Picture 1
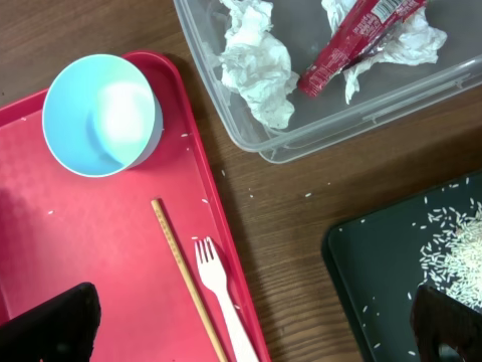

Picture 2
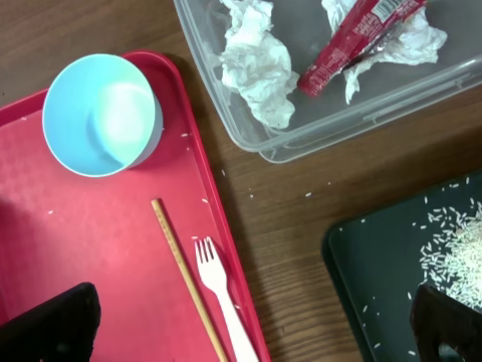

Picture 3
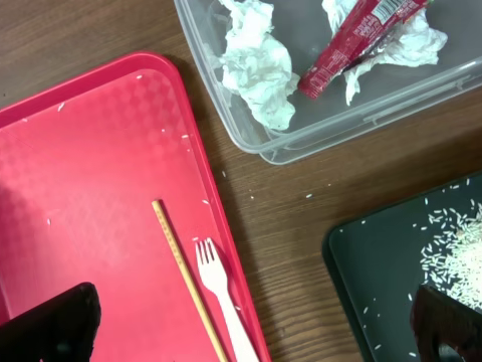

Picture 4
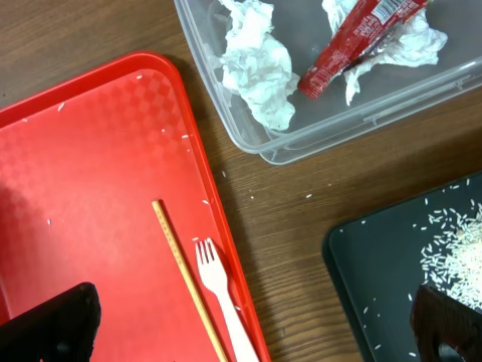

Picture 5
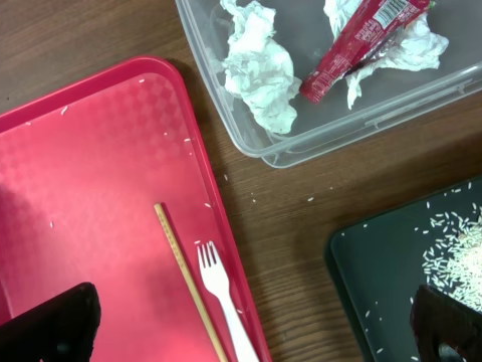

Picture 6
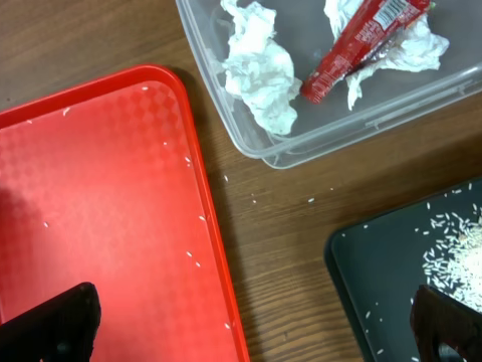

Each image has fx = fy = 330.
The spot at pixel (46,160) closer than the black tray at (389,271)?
no

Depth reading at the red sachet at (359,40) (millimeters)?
290

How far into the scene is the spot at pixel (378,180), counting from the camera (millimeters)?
313

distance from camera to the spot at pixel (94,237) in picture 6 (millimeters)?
369

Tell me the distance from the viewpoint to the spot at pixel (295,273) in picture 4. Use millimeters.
324

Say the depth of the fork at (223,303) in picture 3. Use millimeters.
329

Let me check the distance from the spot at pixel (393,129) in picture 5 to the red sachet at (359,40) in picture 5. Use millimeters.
90

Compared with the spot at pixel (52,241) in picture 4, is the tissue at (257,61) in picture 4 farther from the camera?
no

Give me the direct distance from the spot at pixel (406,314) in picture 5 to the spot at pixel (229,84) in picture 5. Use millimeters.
271

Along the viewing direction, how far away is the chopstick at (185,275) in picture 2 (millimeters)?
341

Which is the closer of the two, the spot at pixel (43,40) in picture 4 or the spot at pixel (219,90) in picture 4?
spot at pixel (219,90) in picture 4

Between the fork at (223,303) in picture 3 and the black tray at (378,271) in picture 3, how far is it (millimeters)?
156

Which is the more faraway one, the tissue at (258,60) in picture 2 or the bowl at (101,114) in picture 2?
bowl

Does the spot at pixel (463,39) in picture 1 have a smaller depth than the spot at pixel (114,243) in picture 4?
yes

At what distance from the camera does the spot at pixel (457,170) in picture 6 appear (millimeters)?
300

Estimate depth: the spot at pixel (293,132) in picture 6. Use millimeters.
326

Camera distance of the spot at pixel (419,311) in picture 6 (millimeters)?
89

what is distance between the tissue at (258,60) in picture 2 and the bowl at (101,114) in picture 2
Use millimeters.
186

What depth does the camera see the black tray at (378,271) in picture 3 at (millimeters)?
307

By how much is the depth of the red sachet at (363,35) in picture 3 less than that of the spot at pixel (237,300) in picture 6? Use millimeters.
48

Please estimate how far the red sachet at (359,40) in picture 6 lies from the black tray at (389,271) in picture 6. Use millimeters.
218

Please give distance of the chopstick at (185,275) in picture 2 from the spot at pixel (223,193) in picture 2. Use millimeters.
94

